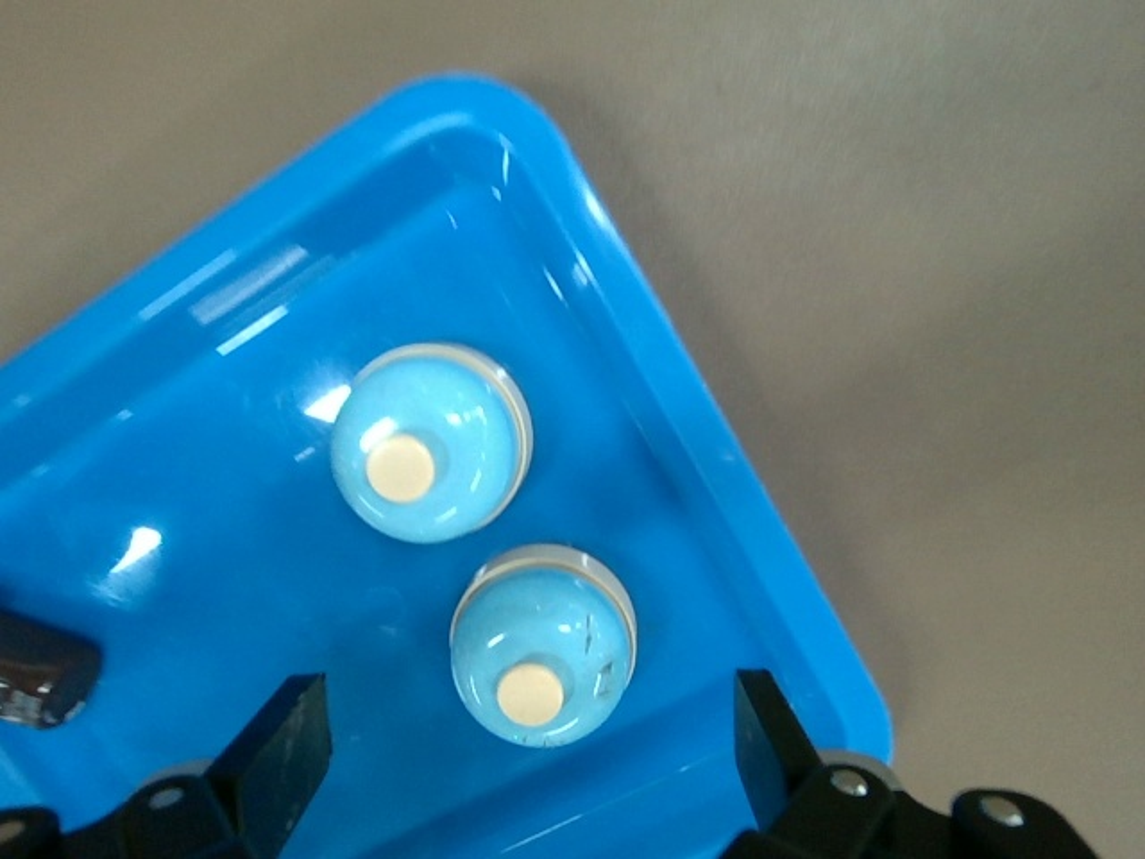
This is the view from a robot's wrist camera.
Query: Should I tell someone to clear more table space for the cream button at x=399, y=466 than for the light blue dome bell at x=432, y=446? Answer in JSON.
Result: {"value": "no"}
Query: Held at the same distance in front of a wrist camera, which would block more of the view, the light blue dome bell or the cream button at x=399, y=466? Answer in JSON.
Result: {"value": "the light blue dome bell"}
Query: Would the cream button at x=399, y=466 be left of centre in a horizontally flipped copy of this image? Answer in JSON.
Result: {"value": "no"}
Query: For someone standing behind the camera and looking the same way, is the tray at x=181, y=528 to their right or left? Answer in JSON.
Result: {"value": "left"}
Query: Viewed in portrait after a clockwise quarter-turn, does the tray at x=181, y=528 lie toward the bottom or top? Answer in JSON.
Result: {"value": "top"}
